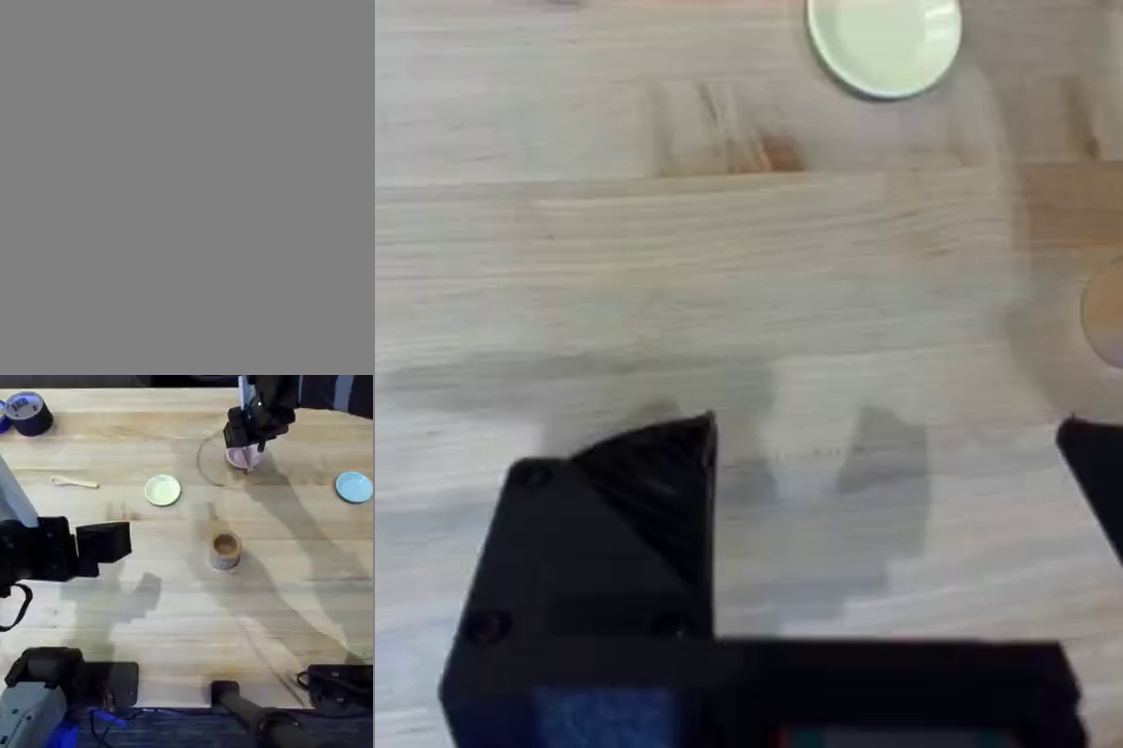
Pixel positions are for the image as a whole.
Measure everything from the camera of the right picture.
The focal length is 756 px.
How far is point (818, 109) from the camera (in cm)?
37.5
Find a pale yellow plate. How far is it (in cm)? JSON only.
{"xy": [887, 44], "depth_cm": 37.9}
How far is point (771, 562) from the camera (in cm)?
36.3
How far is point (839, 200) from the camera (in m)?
0.376
